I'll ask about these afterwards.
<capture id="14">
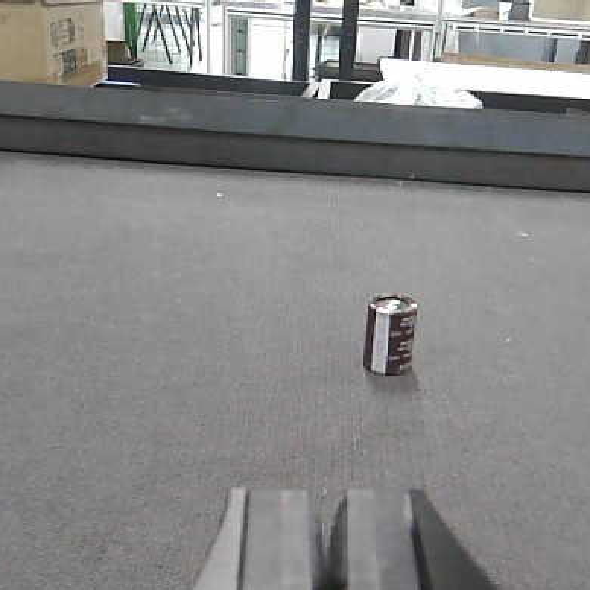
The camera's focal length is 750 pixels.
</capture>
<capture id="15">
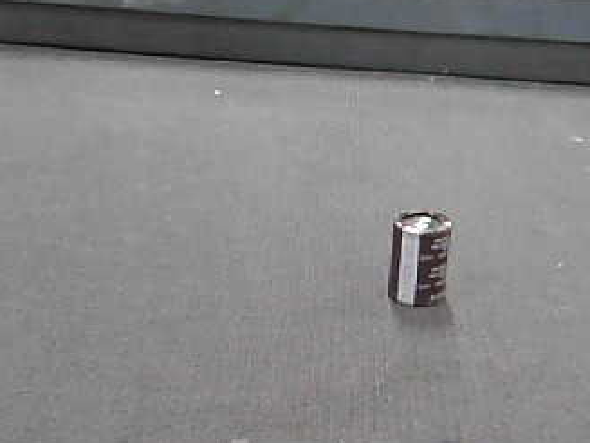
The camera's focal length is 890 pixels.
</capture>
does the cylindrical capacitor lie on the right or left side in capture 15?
Right.
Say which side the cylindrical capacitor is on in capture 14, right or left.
Right.
